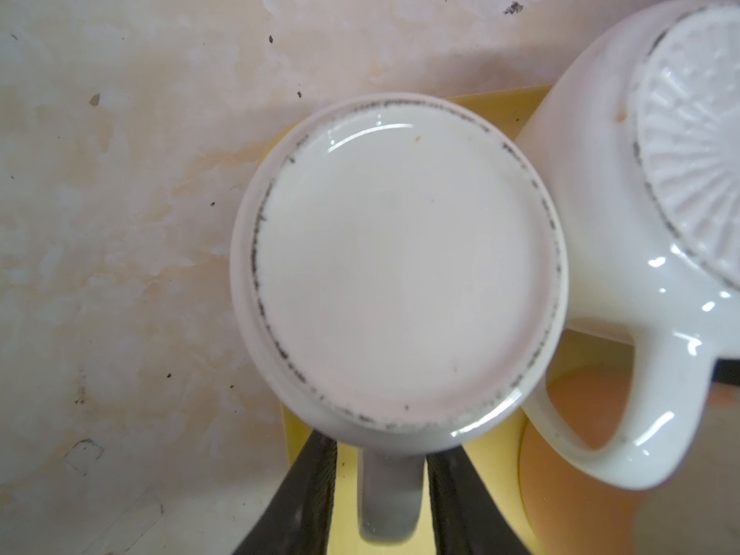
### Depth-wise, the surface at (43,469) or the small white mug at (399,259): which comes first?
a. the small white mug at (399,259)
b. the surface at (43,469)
a

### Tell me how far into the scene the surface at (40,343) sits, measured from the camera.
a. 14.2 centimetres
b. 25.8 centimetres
a

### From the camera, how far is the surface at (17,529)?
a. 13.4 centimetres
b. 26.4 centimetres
a

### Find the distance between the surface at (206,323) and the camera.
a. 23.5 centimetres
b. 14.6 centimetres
b

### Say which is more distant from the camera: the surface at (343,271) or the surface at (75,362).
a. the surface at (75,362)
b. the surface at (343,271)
a

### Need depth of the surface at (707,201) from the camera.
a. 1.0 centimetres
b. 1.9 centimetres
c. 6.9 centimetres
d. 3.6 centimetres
c

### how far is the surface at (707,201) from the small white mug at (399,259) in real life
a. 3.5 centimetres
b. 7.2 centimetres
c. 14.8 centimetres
b

